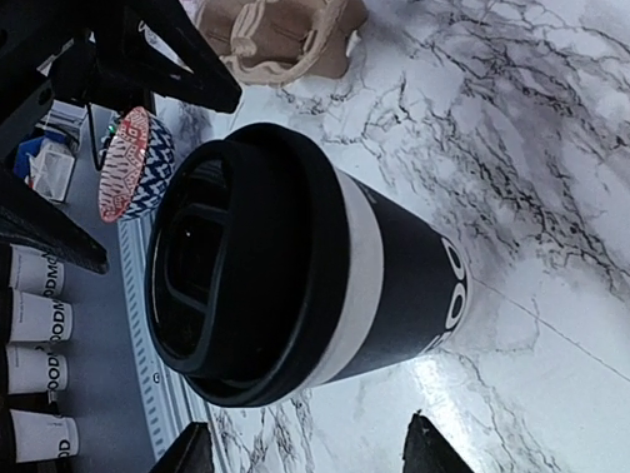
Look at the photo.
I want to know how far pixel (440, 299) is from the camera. 16.1 centimetres
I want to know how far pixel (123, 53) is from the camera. 15.5 centimetres
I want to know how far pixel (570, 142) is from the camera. 16.9 centimetres
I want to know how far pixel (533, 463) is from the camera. 15.5 centimetres
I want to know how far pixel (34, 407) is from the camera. 60.9 centimetres
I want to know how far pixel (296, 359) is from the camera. 10.3 centimetres
